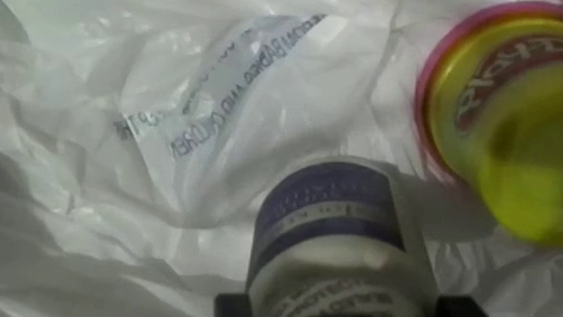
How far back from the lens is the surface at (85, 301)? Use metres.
0.216

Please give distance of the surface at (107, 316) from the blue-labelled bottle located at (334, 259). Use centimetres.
7.7

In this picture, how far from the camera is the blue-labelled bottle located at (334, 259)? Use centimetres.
17.0

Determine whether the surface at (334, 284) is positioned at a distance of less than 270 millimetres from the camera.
Yes.

